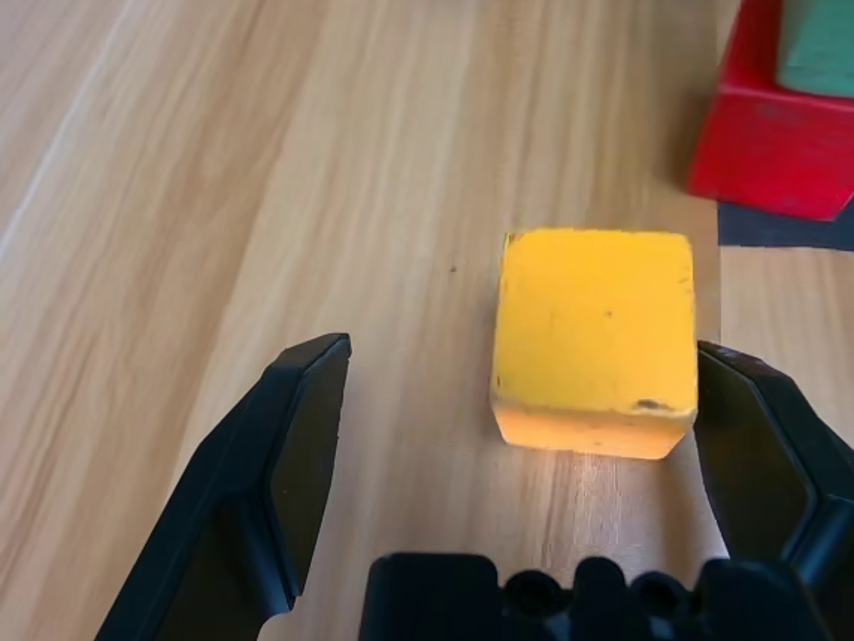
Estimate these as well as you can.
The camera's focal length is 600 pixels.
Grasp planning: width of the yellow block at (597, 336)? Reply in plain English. I'd say 3.9 cm.
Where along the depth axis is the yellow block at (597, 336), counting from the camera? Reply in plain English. The yellow block at (597, 336) sits about 11.6 cm away.
